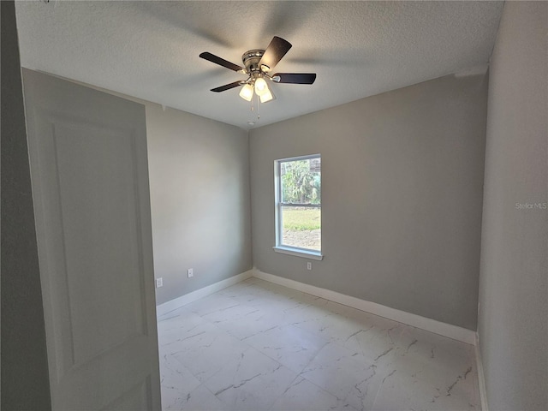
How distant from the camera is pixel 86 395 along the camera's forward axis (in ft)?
2.90

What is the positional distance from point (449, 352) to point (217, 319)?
2.28 m

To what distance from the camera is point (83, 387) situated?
2.89 ft

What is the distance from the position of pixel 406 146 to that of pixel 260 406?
102 inches

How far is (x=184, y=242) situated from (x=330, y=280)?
198 centimetres

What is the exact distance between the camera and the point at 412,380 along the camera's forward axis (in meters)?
1.80

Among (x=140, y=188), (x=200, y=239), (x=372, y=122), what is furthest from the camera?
(x=200, y=239)

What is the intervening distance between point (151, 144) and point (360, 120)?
244 centimetres

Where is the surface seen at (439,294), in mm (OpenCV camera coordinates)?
(1632, 881, 2322)

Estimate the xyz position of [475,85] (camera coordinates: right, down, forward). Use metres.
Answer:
(1.76, -1.05, 2.06)

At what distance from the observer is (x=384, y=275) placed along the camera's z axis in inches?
105

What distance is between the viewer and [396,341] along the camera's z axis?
2254 millimetres

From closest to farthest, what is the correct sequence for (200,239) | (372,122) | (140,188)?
(140,188) < (372,122) < (200,239)

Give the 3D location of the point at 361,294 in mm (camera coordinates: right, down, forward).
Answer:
(1060, 1070, 2848)

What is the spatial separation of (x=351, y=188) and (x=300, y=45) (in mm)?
1669

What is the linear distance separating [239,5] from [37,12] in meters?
1.14

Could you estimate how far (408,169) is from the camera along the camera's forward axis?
96.3 inches

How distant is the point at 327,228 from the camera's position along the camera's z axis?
311 cm

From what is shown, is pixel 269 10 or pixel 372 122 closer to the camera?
pixel 269 10

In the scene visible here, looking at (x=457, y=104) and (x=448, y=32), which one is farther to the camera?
(x=457, y=104)

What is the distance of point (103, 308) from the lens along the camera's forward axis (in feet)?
3.08

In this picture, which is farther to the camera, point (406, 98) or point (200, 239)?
point (200, 239)

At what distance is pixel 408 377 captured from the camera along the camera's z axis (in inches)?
71.9
